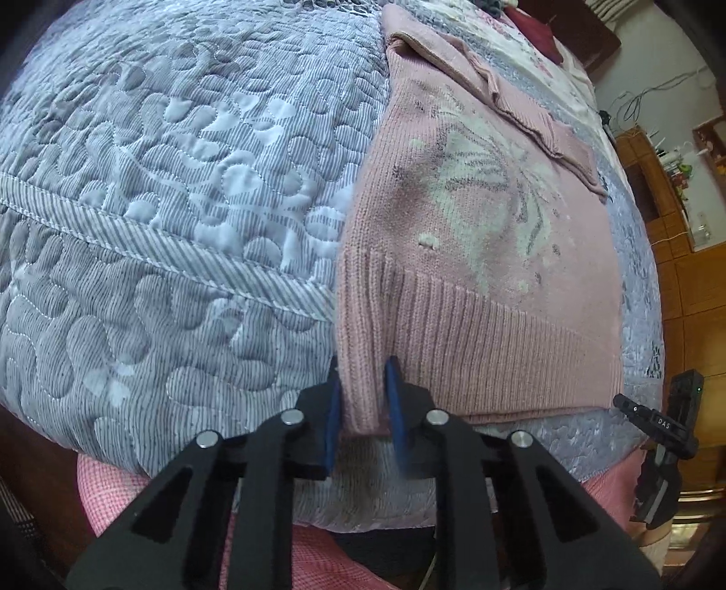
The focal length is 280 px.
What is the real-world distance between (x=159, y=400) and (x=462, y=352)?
15.3cm

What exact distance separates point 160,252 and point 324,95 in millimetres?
145

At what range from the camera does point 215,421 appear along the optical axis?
8.9cm

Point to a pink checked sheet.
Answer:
(317, 558)

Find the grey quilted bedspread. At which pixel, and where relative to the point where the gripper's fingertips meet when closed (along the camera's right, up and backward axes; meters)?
[159,181], offset (-0.099, 0.091, 0.032)

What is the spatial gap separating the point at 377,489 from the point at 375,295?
0.320 ft

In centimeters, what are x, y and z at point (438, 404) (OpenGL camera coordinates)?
(4.0, -5.8, -14.0)

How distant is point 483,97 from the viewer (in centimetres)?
27.2

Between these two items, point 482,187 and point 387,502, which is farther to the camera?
point 482,187

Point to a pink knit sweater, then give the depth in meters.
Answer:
[480, 236], 0.170 meters

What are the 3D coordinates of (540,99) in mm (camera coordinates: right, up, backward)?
(412, 463, -424)

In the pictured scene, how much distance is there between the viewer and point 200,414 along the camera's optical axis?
0.285ft

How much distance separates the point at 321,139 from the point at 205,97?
8.1 centimetres

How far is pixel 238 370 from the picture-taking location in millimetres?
101

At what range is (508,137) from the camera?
0.851 ft

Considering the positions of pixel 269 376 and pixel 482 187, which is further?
pixel 482 187

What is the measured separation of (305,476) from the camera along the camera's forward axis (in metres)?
0.064

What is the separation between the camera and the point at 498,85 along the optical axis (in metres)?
0.287

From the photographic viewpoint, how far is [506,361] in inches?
6.67

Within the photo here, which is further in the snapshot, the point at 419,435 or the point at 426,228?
the point at 426,228
